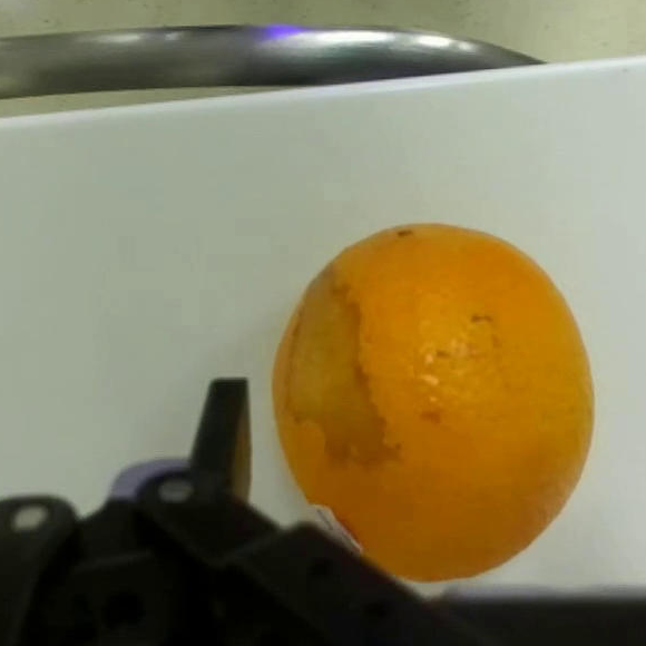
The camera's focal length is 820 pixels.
1. will need to grip the round orange fruit, how wide is it
Roughly 82 millimeters
